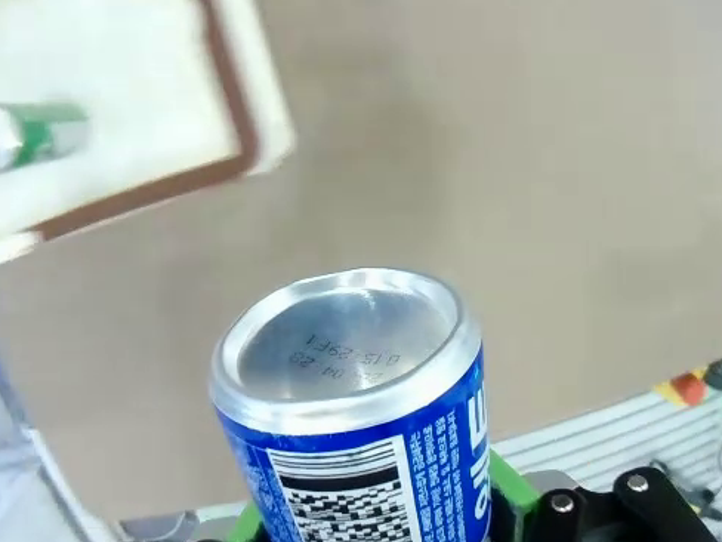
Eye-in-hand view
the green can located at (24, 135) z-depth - 31.9 centimeters.
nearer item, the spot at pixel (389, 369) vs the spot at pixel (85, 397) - The spot at pixel (389, 369).
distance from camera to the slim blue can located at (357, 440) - 8.4 centimeters.
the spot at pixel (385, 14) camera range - 42.7 centimeters.
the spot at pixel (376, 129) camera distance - 45.6 centimeters.
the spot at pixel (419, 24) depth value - 43.0 centimeters.
